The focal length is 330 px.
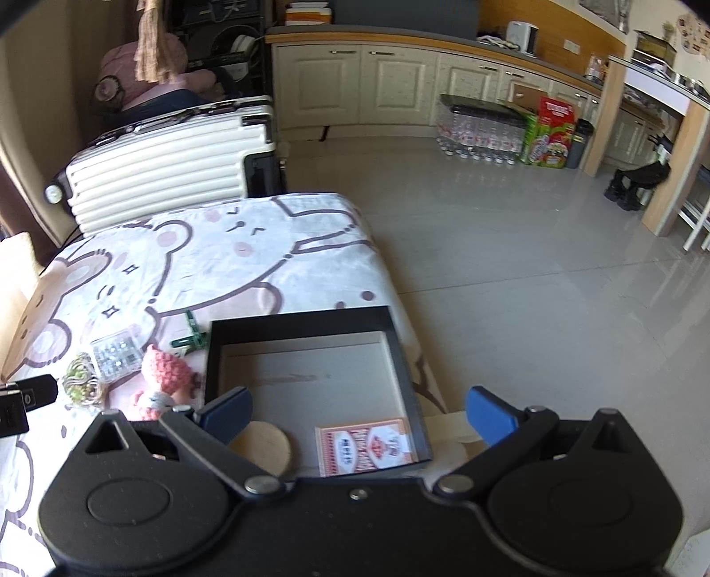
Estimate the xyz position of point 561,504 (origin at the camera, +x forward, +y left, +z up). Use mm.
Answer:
(45, -37, -36)

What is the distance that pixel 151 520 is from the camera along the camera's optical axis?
0.040 meters

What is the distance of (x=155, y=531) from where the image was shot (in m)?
0.038

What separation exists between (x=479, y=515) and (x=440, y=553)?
0.038ft

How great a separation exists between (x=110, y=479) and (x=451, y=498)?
0.068 m

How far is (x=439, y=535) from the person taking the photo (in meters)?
0.044

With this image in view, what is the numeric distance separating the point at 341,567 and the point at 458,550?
1.8cm

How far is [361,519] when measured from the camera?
0.049 meters

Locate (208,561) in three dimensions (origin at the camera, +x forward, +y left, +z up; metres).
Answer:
(0.036, 0.023, -0.038)

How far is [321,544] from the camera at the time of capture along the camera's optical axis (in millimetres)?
43

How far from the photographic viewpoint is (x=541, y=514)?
0.044 m

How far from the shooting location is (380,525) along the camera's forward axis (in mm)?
47

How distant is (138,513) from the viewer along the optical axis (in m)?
0.041

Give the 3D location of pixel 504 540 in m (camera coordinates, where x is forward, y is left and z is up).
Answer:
(0.041, -0.023, -0.037)

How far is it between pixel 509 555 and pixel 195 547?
4.9 centimetres

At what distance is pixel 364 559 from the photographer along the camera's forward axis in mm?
40
